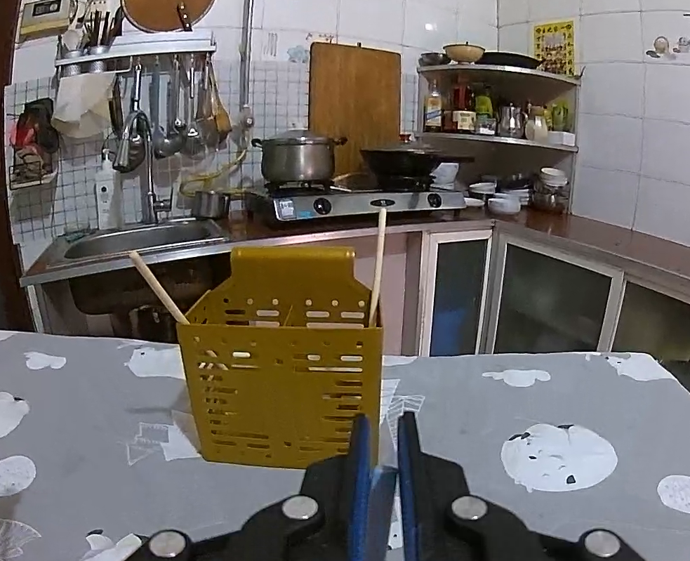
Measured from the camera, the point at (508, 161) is 2.0 m away.
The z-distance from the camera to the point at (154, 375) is 0.5 m.
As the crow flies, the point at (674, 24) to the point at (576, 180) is 0.9 m.
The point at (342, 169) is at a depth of 1.8 m.
